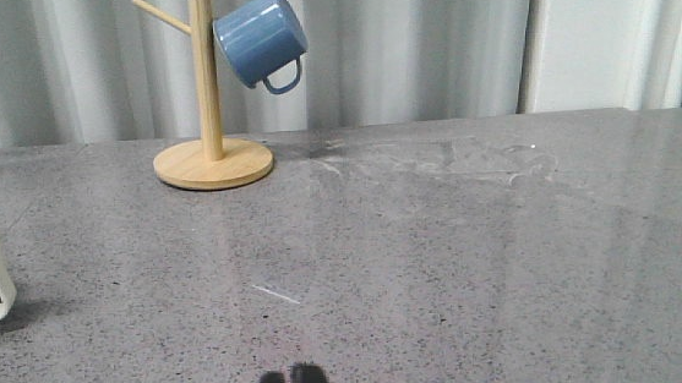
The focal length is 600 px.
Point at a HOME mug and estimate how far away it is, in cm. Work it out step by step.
Position in the image: (261, 38)
Opposite edges: (231, 67), (300, 27)
Size in pixels = √((300 − 231)² + (67 − 27)²) = 80 px
True size ≈ 7.7 cm
Distance = focal length × true size ÷ size in pixels = 600 × 7.7 ÷ 80 = 57.8 cm
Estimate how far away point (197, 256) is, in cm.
47.0
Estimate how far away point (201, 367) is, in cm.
34.4
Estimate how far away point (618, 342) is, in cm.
34.4
